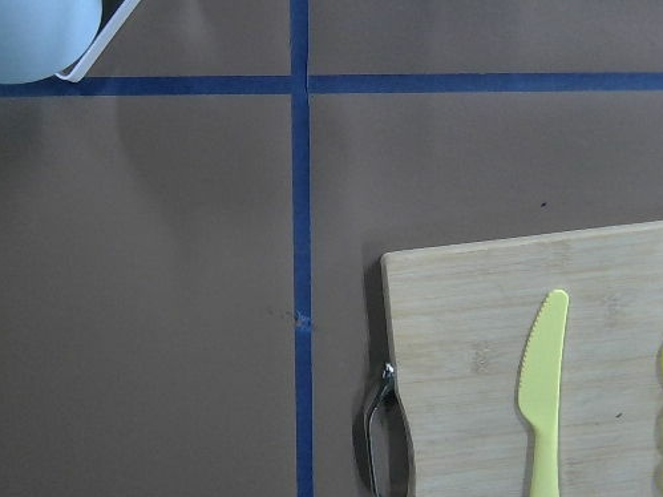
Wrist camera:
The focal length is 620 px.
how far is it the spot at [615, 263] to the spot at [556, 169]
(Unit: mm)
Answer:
61mm.
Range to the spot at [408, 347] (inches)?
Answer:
13.6in.
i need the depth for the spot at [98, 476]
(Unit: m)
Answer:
0.358m.
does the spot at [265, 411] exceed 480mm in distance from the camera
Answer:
No.
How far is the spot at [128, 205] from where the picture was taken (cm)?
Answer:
34.1cm.
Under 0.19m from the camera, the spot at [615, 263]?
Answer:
No.
